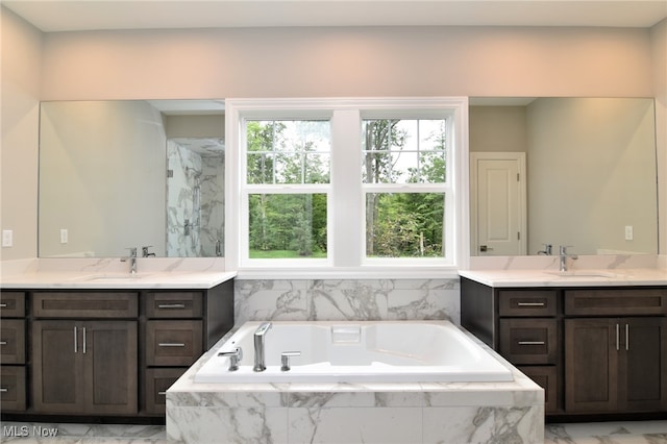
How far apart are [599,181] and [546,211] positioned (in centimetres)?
47

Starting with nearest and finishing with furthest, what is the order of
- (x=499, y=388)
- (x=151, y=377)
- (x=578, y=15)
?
1. (x=499, y=388)
2. (x=151, y=377)
3. (x=578, y=15)

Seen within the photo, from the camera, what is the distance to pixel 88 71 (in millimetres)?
2666

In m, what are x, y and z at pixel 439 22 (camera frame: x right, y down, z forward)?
(0.77, -1.45, 2.60)

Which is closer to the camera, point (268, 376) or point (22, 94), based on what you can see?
point (268, 376)

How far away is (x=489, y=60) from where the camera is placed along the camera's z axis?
2.65m

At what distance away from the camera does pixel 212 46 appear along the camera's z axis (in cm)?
265

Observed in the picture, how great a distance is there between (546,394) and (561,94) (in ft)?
6.87

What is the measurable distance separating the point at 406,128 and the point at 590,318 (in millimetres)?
1726

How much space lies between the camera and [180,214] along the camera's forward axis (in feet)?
8.75

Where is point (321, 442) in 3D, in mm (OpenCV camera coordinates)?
(-51, 932, 1510)

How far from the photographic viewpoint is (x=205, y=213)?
266 centimetres

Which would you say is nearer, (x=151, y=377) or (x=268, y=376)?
(x=268, y=376)

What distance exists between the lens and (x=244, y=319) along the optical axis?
262cm

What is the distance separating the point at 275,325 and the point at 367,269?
2.51 feet

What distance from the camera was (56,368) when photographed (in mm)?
2105

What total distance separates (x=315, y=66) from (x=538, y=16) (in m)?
1.62

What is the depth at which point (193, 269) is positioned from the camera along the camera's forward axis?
104 inches

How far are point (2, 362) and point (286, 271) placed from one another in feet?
5.76

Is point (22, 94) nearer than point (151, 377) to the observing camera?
No

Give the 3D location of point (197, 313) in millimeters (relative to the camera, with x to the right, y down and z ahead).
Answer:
(-809, 543, 2125)

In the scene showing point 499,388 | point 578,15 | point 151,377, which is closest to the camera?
point 499,388

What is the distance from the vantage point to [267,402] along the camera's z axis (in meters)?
1.51
